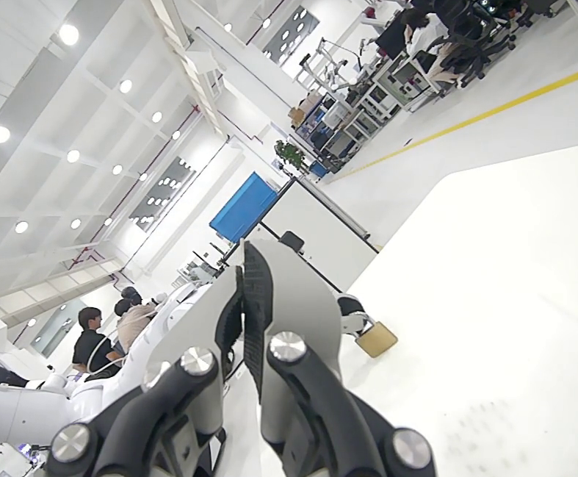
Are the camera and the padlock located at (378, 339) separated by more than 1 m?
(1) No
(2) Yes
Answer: 1
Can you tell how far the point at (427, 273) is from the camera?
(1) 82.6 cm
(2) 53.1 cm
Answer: 2
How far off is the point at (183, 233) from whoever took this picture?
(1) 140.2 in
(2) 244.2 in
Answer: 2
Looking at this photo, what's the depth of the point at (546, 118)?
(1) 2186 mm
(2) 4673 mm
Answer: 1
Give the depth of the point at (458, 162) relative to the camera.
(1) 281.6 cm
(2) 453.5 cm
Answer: 1
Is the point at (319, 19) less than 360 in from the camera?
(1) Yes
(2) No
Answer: 1
